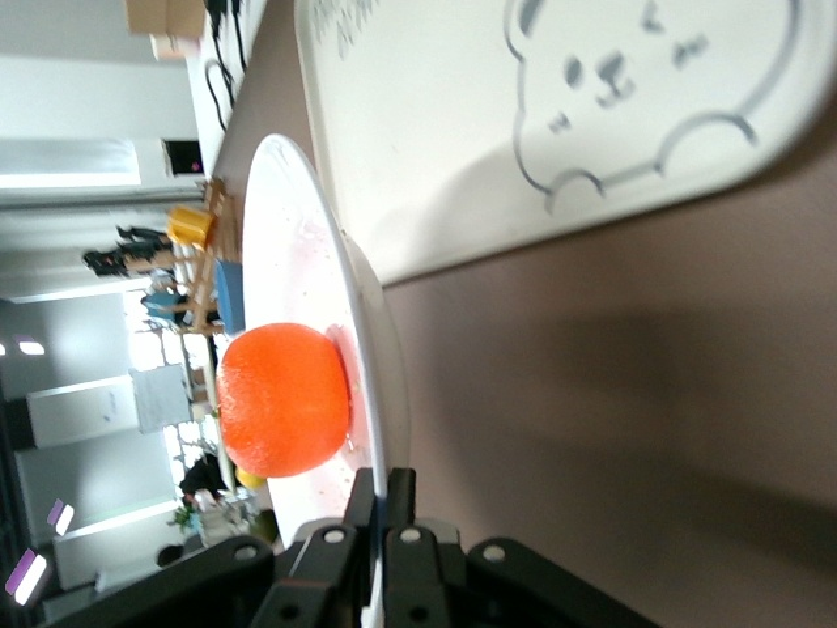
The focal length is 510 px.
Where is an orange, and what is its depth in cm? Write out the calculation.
Position in the image: (283, 391)
Edges: (276, 323), (290, 474)
Span in pixels = sqrt((290 - 276)^2 + (474 - 323)^2) = 152 px
Physical span ≈ 6.6 cm
Depth = focal length * physical span / span in pixels = 510 * 6.6 / 152 = 22.1 cm
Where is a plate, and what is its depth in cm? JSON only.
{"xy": [309, 275], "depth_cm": 25.4}
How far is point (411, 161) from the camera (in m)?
0.321
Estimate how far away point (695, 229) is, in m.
0.166
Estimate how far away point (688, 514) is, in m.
0.184
